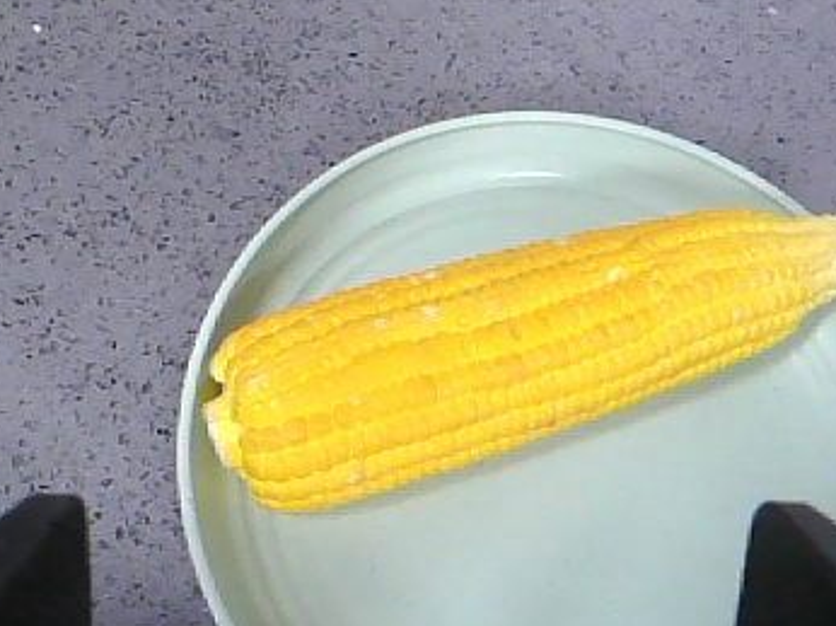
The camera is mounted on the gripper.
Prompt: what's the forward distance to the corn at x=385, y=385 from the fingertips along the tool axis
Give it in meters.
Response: ~0.145 m

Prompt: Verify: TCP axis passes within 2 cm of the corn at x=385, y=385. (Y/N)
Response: N

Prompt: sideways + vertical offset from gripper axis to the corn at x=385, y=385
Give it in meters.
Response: left: 0.007 m / down: 0.049 m

